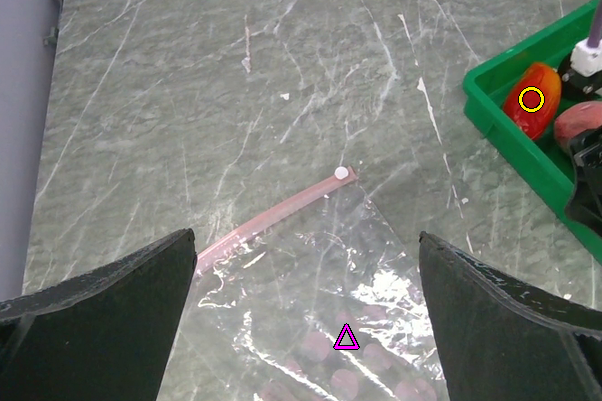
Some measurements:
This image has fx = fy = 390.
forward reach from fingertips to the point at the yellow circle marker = 26 cm
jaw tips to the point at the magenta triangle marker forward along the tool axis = 6 cm
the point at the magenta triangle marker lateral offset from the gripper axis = right 3 cm
